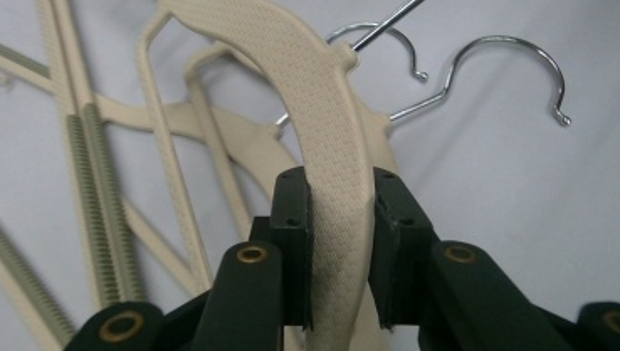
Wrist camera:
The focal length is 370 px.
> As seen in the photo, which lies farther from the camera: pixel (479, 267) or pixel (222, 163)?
Pixel (222, 163).
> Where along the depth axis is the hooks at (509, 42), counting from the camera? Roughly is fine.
17 cm.
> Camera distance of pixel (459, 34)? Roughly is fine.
18 cm.
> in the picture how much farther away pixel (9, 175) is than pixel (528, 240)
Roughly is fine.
4 cm.
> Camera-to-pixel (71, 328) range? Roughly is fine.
14 cm.
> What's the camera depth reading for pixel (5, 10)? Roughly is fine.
22 cm.
